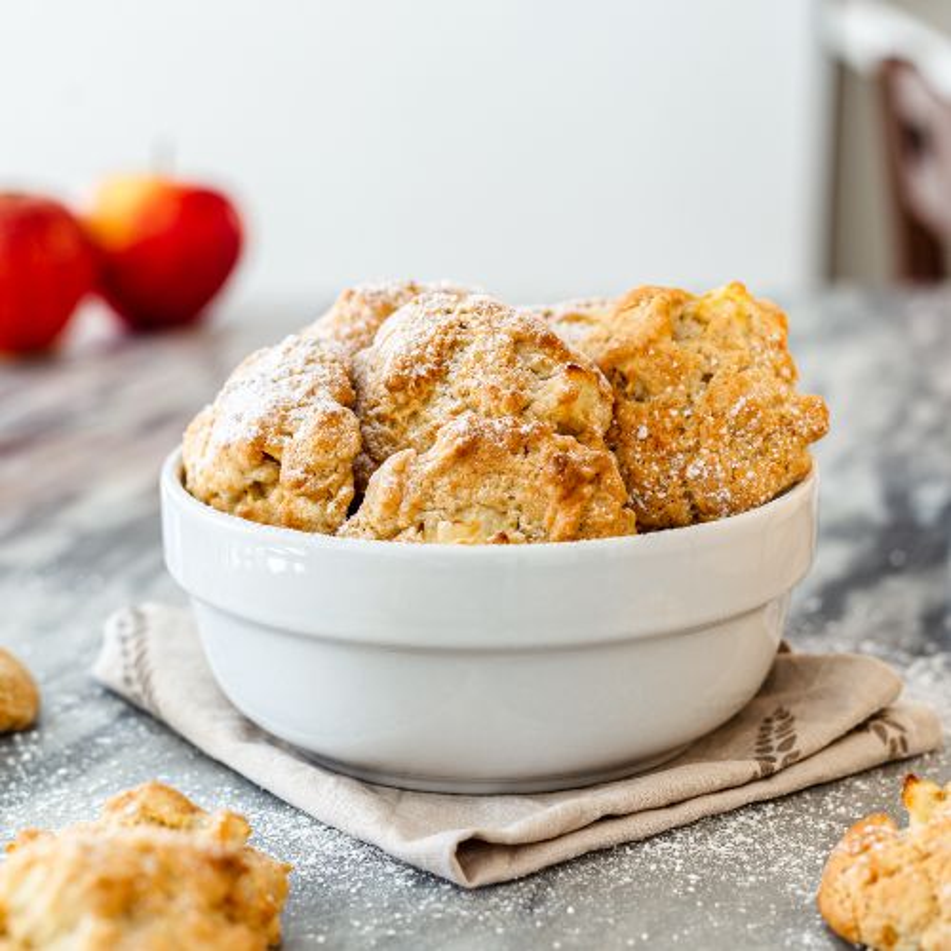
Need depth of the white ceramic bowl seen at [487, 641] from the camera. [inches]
Looks like 20.2 inches.
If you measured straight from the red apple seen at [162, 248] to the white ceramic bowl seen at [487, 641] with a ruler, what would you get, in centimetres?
It comes to 66.5 centimetres.
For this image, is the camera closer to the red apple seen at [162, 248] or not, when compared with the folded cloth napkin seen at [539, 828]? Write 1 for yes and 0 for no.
0
